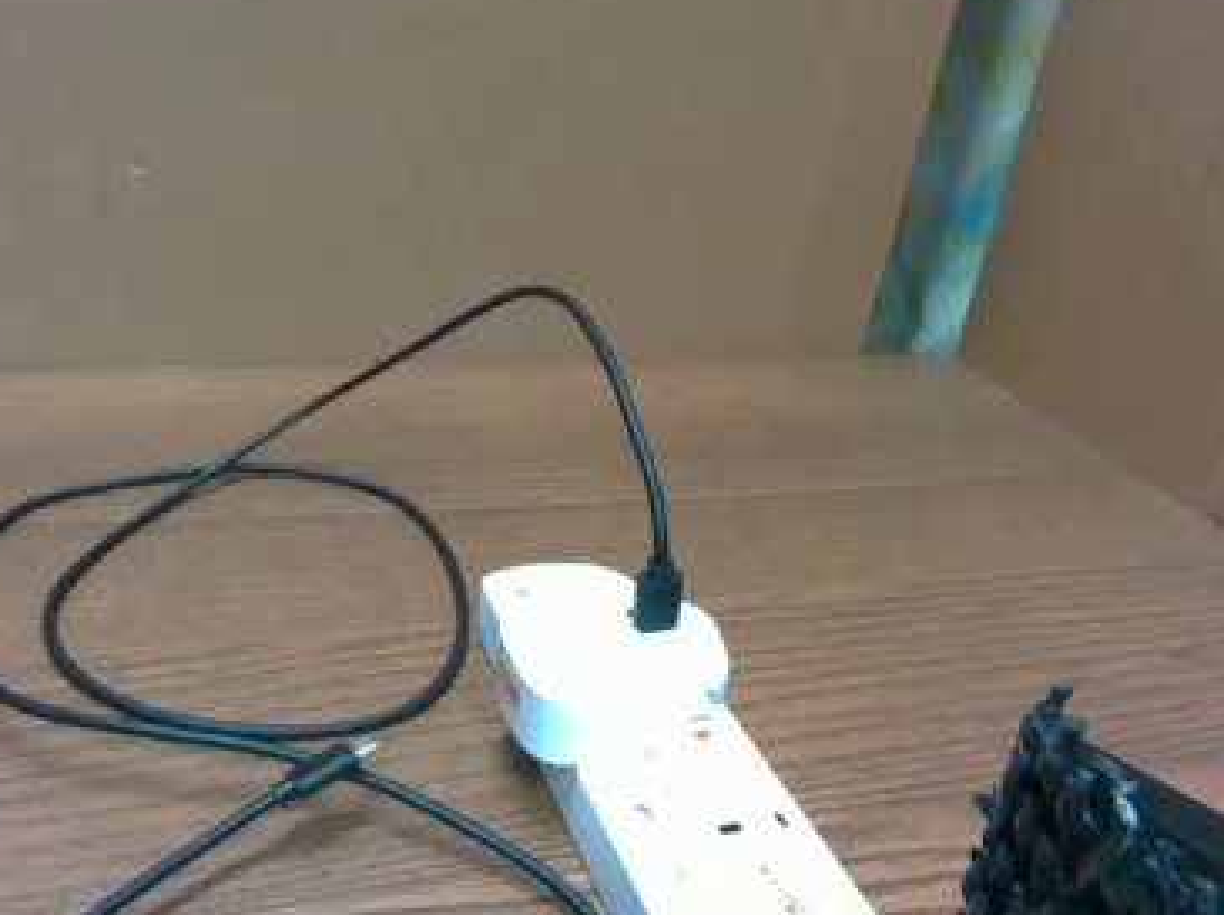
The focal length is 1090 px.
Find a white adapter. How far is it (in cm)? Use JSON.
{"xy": [739, 909], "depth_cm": 28.0}
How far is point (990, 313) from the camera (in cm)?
69.7
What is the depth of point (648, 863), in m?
0.291
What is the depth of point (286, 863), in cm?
31.2
